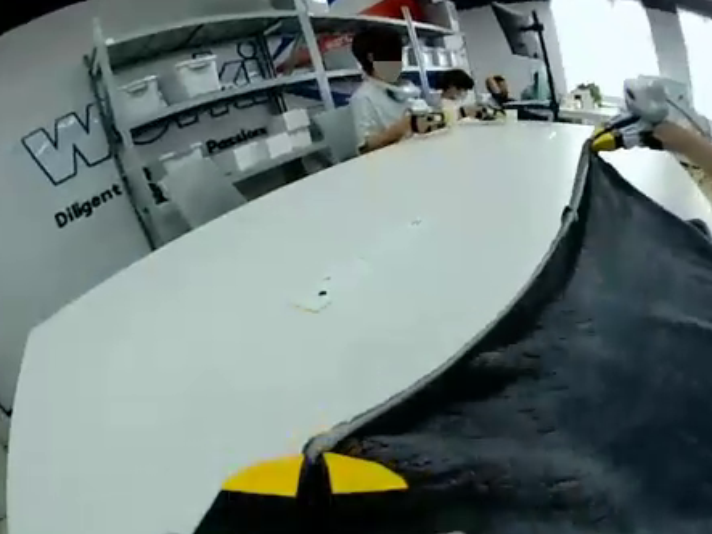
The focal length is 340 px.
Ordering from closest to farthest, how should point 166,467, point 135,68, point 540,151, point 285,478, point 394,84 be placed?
point 285,478 → point 166,467 → point 540,151 → point 394,84 → point 135,68

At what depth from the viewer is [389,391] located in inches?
10.13

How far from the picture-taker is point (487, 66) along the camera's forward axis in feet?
15.199

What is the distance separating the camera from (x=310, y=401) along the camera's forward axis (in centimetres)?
26.4

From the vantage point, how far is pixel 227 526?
0.058 metres

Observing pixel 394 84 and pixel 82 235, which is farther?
pixel 82 235

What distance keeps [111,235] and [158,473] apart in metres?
2.352

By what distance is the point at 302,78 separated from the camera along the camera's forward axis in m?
2.162

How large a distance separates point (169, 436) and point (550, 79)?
2.447m

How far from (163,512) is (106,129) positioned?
97.78 inches

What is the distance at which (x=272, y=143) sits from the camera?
2.178m

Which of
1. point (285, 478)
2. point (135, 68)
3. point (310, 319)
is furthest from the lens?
point (135, 68)

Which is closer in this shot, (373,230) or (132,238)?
(373,230)

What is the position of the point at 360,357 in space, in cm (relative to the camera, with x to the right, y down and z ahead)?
(0.5, 8.2, 30.0)

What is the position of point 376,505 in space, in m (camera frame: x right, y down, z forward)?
(0.007, 0.060, 0.070)

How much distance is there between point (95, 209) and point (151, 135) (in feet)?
2.195

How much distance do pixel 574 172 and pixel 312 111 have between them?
256.7 cm

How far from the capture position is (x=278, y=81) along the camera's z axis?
2030mm

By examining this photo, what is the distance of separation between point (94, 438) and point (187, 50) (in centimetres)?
278.4

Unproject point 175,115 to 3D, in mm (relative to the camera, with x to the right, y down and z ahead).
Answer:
(-1311, -1183, 2106)

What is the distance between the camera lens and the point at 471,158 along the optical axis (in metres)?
0.897

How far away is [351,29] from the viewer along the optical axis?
291.9 centimetres

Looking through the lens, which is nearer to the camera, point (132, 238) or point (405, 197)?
point (405, 197)
